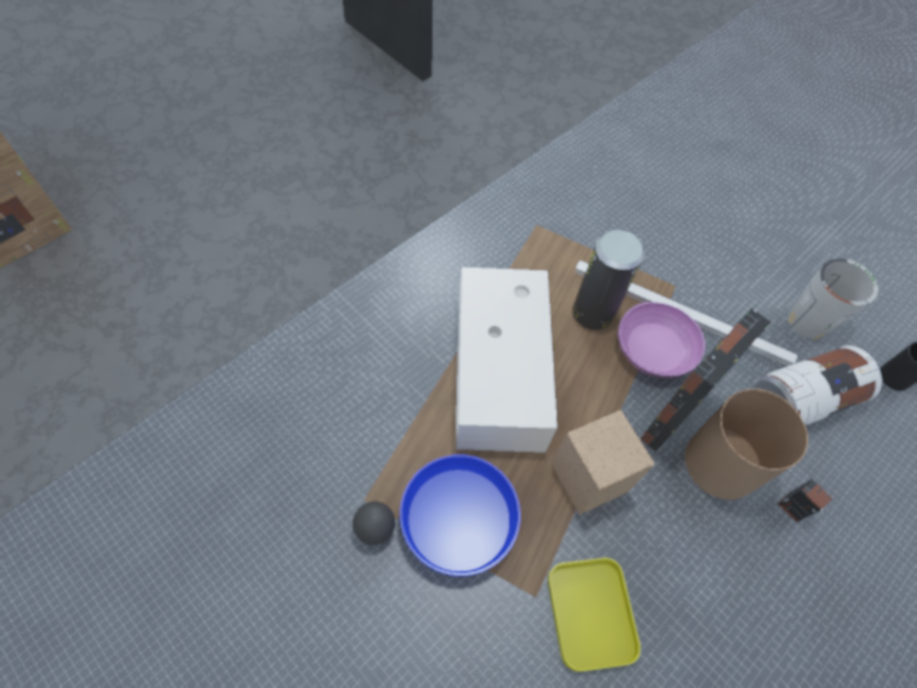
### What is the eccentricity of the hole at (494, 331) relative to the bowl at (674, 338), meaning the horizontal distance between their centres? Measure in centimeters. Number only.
20

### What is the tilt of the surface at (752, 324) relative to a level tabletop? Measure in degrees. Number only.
0

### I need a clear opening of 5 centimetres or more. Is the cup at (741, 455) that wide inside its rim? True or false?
True

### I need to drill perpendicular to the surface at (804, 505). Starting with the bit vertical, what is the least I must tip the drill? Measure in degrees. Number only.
89

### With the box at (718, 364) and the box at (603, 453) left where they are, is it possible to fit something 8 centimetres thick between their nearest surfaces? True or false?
False

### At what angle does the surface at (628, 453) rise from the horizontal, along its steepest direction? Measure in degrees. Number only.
0

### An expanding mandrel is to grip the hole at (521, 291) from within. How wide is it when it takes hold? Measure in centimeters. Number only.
2

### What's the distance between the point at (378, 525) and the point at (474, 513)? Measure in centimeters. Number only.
10

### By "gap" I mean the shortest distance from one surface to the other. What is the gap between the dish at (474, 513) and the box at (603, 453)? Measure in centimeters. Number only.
6

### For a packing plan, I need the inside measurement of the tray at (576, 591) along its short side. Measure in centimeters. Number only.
7

